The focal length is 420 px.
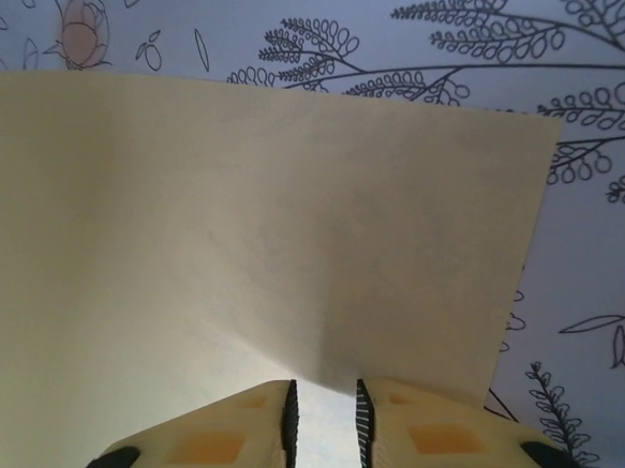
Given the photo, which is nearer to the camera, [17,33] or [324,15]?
[324,15]

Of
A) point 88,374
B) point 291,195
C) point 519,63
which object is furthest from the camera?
point 88,374

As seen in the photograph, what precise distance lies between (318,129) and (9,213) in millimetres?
126

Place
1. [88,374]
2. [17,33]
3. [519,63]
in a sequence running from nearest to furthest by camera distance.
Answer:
[519,63], [17,33], [88,374]

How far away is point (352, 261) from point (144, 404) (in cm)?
9.7

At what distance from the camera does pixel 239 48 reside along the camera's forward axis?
8.4cm

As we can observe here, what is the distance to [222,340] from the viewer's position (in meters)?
0.111

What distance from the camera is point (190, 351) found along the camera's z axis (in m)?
0.118

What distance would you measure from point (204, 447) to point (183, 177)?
0.059 metres

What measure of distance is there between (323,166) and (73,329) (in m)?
0.115

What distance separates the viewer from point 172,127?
0.320 ft

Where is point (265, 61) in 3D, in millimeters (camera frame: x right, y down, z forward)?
(-9, -34, 82)

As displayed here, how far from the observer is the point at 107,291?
0.423 ft

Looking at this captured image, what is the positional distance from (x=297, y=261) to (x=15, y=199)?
0.110 meters

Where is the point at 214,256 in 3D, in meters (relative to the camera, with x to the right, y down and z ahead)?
(-0.024, 0.006, 0.103)

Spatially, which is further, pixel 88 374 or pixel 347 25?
pixel 88 374

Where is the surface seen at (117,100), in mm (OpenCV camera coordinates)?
(-48, -33, 103)

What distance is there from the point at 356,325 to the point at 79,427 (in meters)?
0.137

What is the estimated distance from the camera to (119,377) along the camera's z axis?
0.140 metres

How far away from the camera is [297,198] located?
87mm

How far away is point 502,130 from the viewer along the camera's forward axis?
0.065 m

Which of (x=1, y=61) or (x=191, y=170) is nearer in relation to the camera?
(x=191, y=170)

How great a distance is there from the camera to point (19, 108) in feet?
0.411
